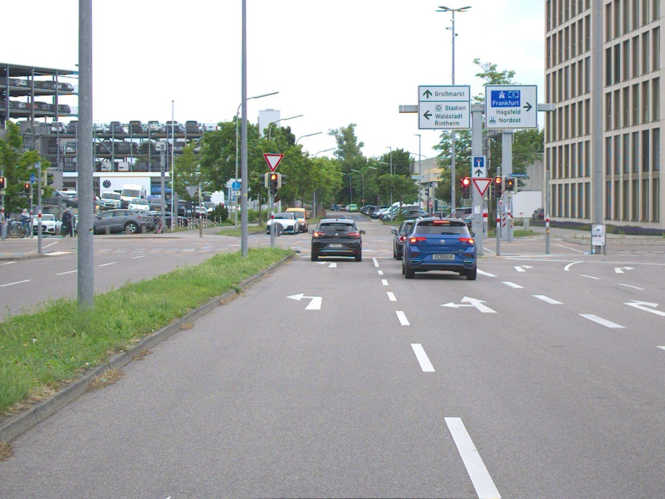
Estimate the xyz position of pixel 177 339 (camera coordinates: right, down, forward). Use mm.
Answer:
(-1814, 1048, 16732)

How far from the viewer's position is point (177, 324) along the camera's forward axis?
1745 centimetres

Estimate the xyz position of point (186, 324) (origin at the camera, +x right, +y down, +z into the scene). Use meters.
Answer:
(-1.82, 0.93, 17.84)

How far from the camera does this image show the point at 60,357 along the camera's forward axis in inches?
512

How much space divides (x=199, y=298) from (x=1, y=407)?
12.9 metres

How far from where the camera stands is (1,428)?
917cm

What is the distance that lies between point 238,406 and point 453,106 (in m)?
46.0

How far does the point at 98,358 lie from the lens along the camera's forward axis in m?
12.8

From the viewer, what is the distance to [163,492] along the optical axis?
7.80 meters

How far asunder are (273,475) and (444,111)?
48.7m

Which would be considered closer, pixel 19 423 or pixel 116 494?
pixel 116 494

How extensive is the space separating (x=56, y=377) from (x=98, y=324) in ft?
12.4

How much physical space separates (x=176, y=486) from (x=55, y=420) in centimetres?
250

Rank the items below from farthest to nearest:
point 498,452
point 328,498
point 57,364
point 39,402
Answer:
point 57,364 > point 39,402 > point 498,452 > point 328,498

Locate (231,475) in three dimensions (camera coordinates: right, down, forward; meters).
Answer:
(-0.59, 1.32, 8.38)

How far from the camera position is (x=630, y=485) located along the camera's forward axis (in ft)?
26.8

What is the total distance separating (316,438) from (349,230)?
37.9m

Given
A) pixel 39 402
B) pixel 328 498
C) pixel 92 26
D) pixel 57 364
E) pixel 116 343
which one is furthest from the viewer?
pixel 92 26

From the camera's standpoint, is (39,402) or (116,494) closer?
(116,494)

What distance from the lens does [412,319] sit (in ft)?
68.0

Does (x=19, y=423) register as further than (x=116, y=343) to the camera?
No

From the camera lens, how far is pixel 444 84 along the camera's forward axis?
56436mm

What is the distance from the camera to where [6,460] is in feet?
28.4
